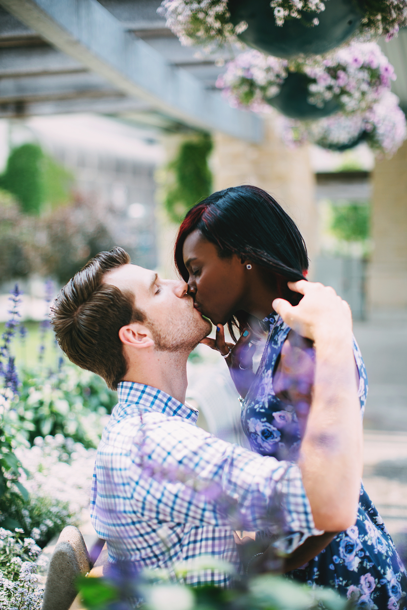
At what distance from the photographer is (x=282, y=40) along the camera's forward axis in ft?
6.06

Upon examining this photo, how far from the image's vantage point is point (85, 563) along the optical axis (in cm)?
155

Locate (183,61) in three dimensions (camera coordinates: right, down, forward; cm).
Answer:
(-19, -232, 485)

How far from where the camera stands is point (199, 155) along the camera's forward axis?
33.7ft

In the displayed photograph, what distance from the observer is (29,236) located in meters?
14.7

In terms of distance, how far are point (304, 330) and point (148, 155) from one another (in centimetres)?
3557

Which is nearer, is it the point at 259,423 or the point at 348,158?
the point at 259,423

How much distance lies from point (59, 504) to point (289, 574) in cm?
146

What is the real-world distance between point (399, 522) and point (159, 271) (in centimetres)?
749

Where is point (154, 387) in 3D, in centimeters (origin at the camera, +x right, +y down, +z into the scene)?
(-14, 24, 147)

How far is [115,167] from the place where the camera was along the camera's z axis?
3397cm

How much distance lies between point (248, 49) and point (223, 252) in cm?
189

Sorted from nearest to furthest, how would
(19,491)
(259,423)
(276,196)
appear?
(259,423)
(19,491)
(276,196)

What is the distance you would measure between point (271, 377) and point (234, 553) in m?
0.43

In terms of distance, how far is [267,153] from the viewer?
22.6 ft

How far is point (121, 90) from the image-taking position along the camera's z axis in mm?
4707

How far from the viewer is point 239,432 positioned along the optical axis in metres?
2.79

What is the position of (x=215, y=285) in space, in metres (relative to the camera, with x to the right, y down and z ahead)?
(0.04, -0.06, 1.52)

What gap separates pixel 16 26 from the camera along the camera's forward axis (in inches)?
134

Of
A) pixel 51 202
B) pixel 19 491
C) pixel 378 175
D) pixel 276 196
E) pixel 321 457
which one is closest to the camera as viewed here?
pixel 321 457

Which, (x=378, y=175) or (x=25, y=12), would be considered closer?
(x=25, y=12)

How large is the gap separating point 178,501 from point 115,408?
409 mm
